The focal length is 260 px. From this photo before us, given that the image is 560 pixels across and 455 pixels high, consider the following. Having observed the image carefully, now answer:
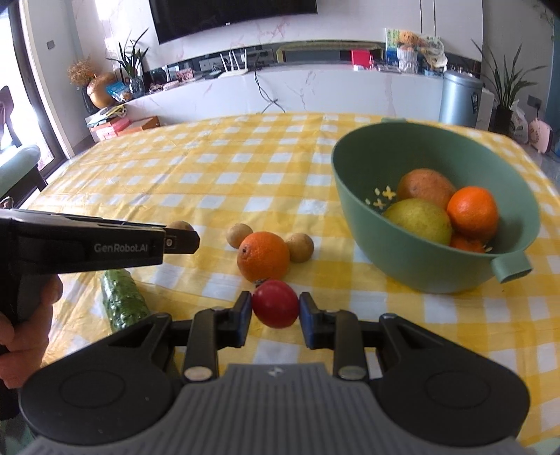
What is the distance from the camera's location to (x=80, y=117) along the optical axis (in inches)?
78.82

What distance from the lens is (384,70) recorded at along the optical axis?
1.30 m

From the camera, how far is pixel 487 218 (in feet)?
0.50

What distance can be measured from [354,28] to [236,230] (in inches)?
72.00

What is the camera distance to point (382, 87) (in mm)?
1349

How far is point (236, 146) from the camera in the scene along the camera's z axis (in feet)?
1.40

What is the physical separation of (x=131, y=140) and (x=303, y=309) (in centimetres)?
67.1

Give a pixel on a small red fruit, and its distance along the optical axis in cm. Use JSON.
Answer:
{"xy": [275, 307], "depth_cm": 12.6}

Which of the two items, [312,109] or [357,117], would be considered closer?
[357,117]

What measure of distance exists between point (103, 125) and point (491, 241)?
252.6cm

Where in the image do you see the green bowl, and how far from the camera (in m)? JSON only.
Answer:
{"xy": [413, 266], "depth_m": 0.155}

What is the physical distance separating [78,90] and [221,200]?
114.33 inches

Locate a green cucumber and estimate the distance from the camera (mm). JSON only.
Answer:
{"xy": [123, 301], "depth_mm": 183}

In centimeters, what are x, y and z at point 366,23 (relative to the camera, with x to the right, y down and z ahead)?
(60.7, -141.5, 123.9)

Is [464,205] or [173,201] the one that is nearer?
[464,205]

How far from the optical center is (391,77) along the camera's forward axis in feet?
4.22

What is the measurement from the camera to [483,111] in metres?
1.18

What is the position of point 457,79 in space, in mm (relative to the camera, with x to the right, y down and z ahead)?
(999, -857, 983)

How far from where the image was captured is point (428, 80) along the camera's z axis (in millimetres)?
1211

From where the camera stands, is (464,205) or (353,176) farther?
(353,176)
